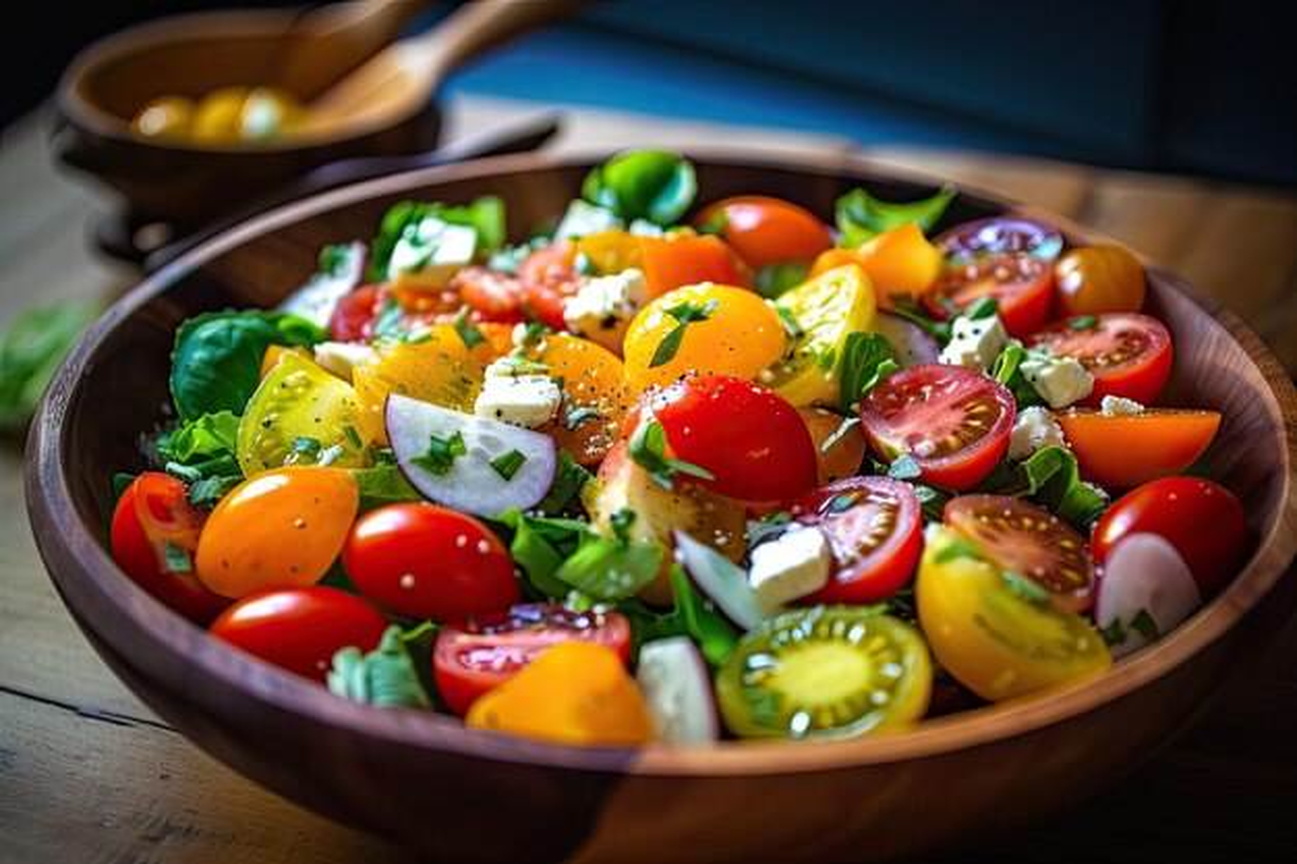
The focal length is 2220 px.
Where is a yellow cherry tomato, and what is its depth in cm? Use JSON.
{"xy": [999, 624], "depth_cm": 38.9}
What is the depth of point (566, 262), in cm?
50.7
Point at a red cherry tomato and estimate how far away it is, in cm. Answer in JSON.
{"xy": [514, 645], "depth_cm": 39.6}
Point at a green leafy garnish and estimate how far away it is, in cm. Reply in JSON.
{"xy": [231, 357], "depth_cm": 48.0}
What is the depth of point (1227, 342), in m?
0.465
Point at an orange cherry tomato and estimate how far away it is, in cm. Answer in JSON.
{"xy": [276, 531], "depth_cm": 41.6}
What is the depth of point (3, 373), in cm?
58.2
